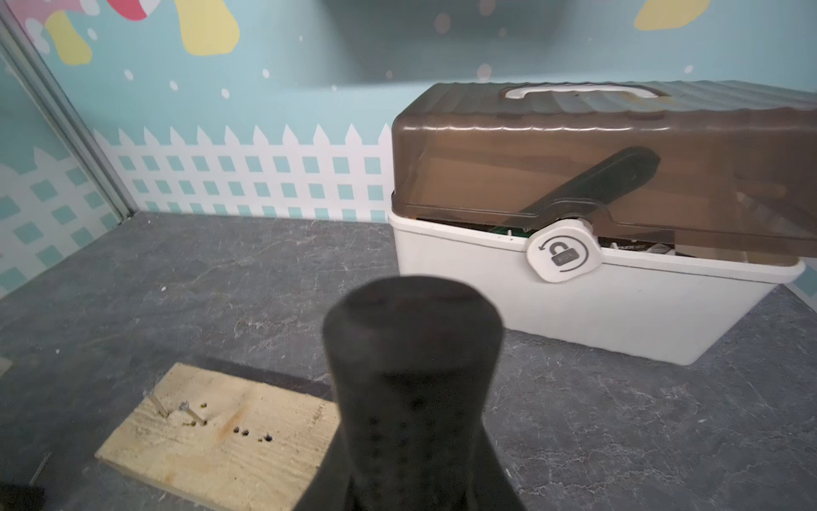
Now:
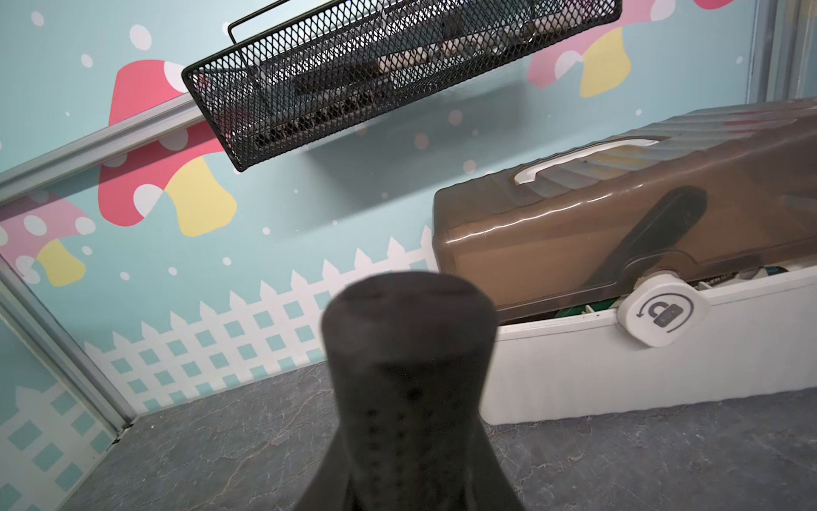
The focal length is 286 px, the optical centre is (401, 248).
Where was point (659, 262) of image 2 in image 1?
[582, 210]
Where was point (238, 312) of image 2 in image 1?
[231, 149]
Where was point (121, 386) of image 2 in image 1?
[126, 180]
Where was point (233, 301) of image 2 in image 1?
[228, 137]
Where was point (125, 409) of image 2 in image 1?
[129, 202]
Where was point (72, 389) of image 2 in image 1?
[84, 168]
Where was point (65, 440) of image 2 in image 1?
[78, 207]
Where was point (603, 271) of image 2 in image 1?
[531, 203]
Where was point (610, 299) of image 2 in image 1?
[532, 231]
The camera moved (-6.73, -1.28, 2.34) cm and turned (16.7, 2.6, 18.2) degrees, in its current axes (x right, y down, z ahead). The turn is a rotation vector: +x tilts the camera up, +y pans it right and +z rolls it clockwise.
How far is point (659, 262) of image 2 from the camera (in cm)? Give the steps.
In image 1: (582, 210)
Lens distortion: small
With the camera's turn undone = (582, 210) rotated by (-16.7, -2.6, -18.2) degrees = (554, 242)
Disparity in x = 554 − 659 = -105 px
Pixels from centre = 554 − 401 = 153 px
Depth = (focal length × move right − pixels from centre × move ahead) ÷ disparity = (286 × (-6.73) − 153 × 2.34) ÷ (-105) = (-1924.78 − 358.02) ÷ (-105) = -2282.8 ÷ (-105) = 21.7 cm
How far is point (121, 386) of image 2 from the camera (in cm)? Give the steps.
In image 1: (126, 180)
Lens distortion: small, but non-square pixels can throw off triangulation
Depth by eye ≈ 56.7 cm
